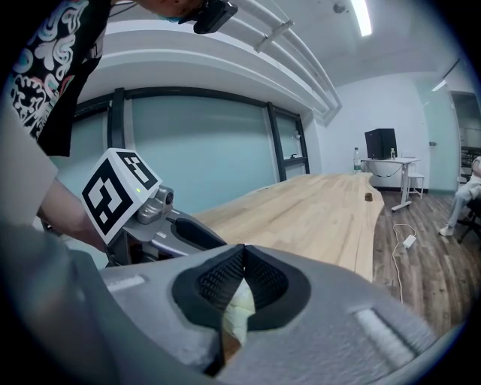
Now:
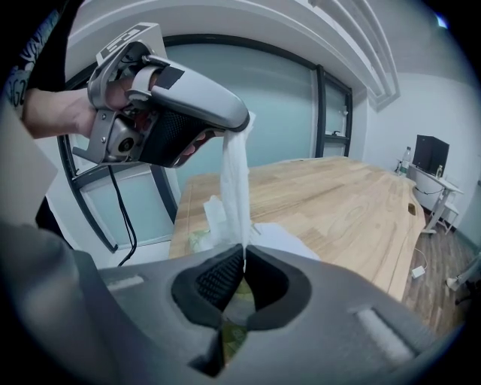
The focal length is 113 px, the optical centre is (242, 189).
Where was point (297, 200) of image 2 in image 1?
[264, 222]
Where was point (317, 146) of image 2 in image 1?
[279, 171]
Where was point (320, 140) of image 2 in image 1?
[281, 165]
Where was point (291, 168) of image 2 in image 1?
[258, 197]
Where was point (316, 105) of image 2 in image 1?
[271, 137]
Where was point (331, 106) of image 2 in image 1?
[284, 134]
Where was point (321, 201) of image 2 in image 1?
[283, 218]
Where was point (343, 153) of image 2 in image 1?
[304, 170]
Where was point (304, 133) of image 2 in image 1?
[266, 163]
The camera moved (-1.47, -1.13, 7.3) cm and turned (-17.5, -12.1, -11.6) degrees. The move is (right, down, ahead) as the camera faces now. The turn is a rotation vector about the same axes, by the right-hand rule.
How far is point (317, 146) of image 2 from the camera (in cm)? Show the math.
In image 1: (279, 171)
Lens distortion: too large to triangulate
Depth by eye ~ 123.1 cm
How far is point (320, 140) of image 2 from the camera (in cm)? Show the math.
In image 1: (281, 165)
Lens distortion: too large to triangulate
Depth by eye ~ 116.4 cm
